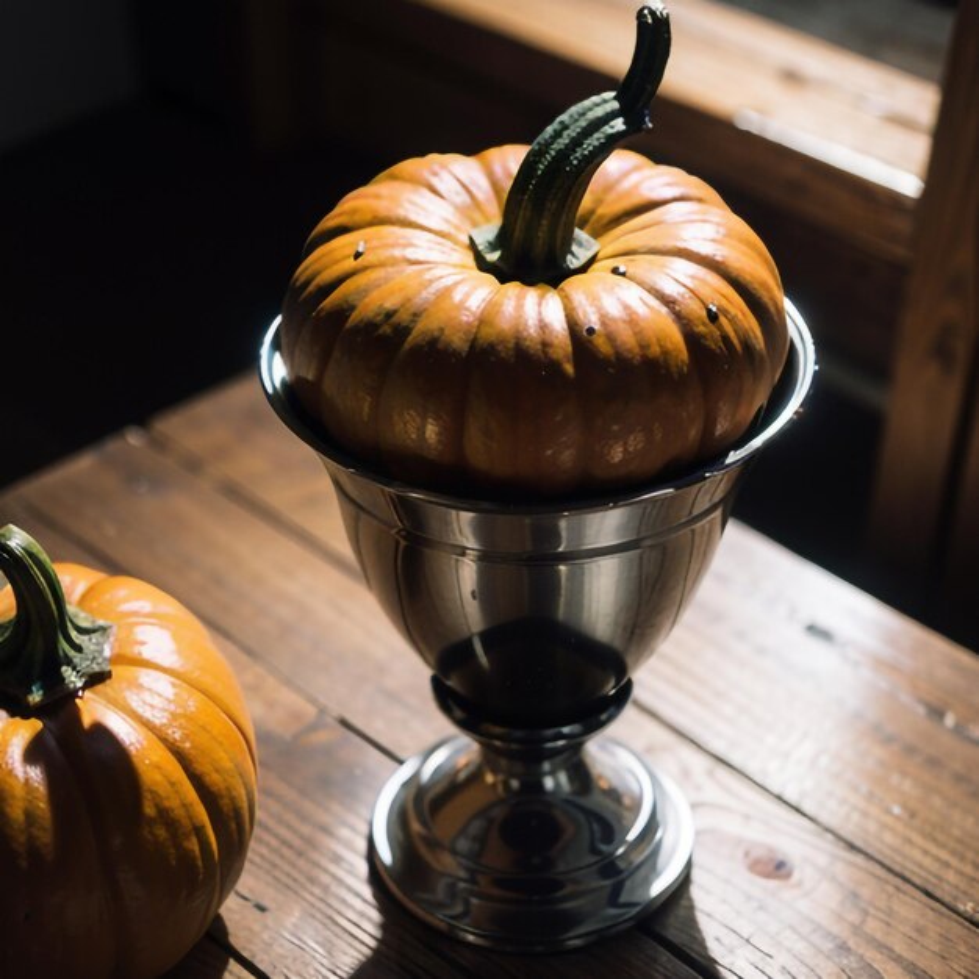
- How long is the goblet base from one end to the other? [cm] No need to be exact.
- approx. 10 centimeters
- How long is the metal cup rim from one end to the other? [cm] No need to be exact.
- approx. 14 centimeters
